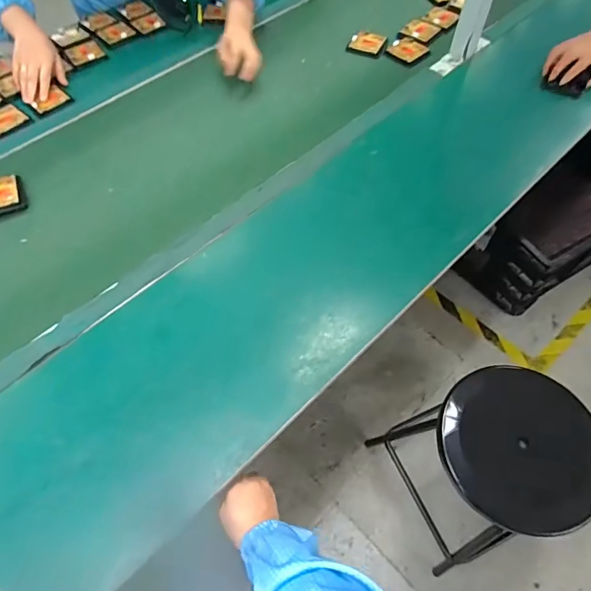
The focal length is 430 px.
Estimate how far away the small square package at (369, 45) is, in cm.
100.1
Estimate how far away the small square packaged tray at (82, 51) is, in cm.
98.4
